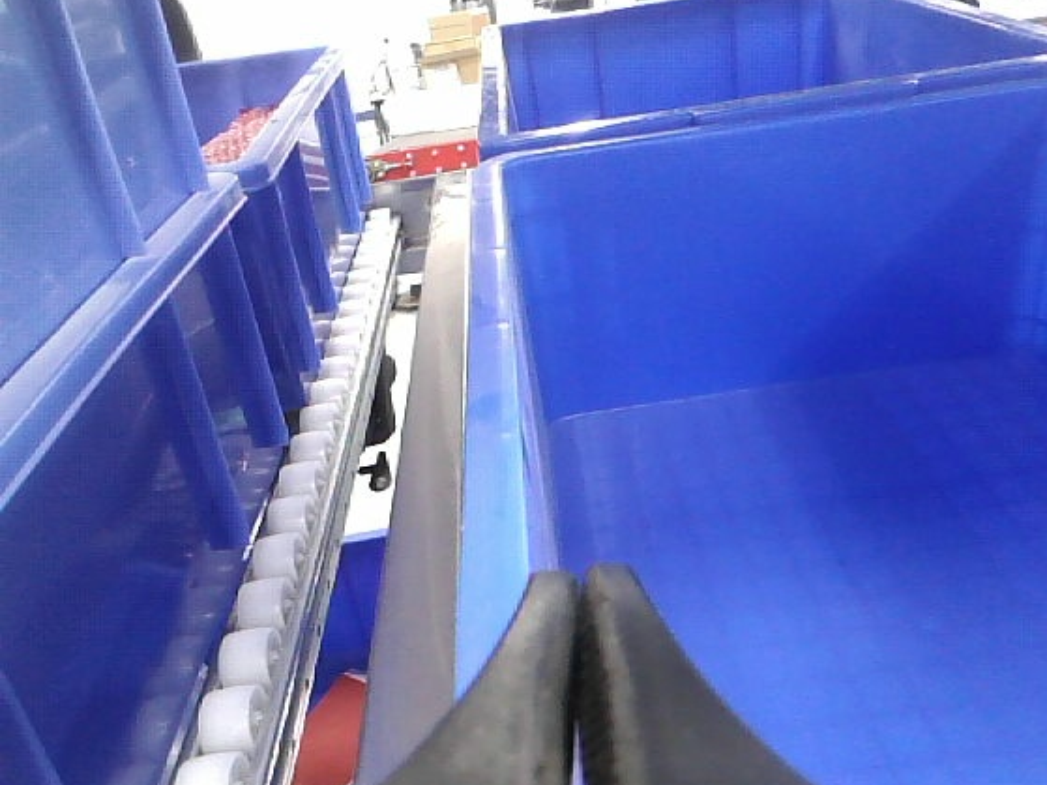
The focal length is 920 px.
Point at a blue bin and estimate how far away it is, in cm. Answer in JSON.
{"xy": [660, 64], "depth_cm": 92.9}
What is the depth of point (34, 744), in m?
0.290
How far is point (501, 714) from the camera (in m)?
0.082
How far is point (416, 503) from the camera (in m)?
0.443
